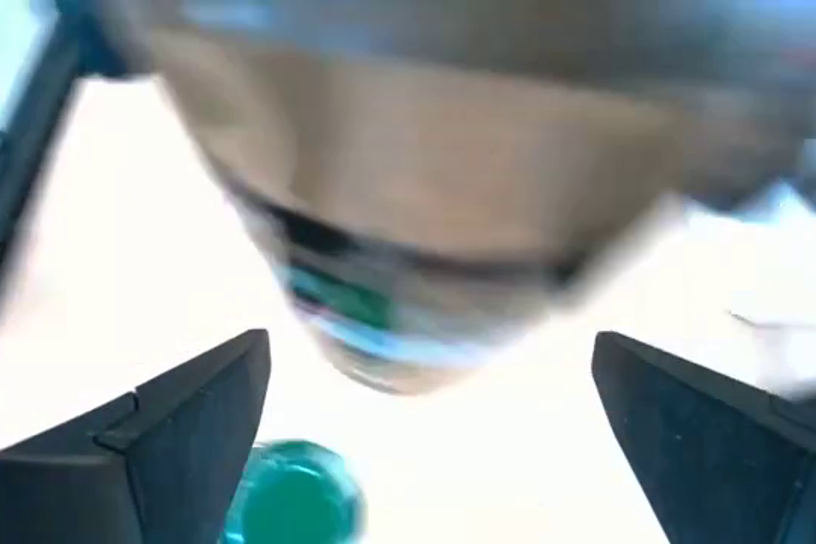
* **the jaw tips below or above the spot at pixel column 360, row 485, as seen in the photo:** above
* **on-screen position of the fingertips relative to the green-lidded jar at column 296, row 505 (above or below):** above
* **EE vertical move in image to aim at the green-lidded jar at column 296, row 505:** down
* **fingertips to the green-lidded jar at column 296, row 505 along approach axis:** 1.7 cm
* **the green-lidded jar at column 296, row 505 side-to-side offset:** left: 3.9 cm
